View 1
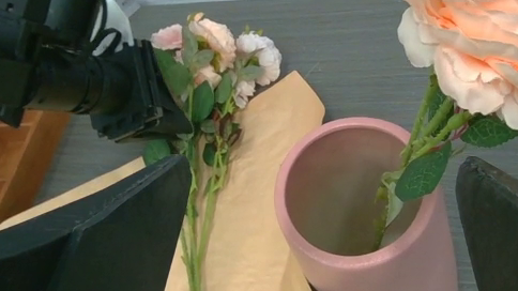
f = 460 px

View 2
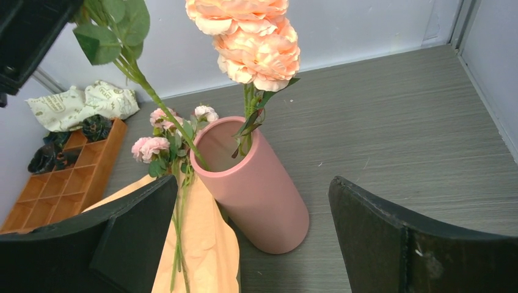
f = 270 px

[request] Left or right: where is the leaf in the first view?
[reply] right
